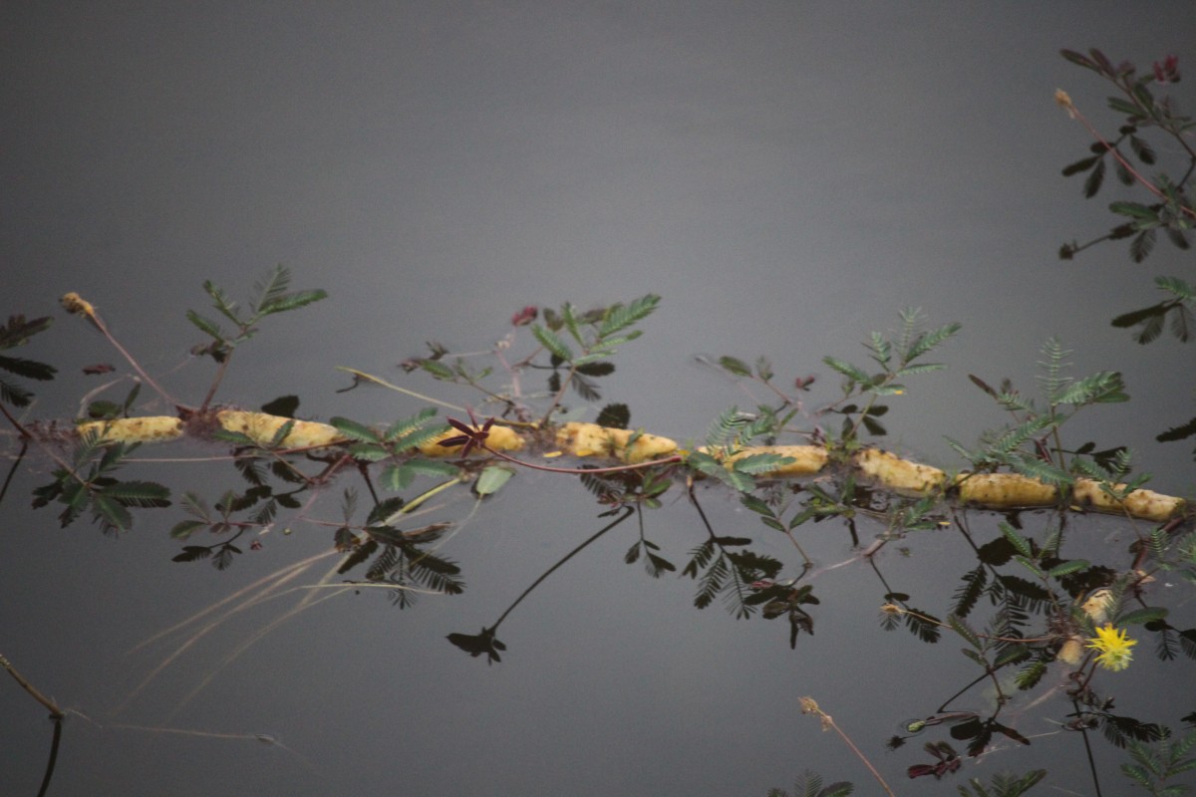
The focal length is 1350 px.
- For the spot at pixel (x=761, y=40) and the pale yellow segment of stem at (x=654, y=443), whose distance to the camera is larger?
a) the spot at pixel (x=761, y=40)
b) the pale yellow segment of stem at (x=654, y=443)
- a
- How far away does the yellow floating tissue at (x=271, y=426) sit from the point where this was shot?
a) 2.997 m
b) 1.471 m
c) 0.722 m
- c
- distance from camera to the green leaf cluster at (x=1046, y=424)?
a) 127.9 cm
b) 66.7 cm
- b
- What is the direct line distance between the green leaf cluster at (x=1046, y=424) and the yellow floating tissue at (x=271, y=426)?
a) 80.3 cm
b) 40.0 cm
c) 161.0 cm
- b
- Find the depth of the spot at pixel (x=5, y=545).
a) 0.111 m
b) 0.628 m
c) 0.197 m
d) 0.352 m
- b
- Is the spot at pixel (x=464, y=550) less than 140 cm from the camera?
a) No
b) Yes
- b
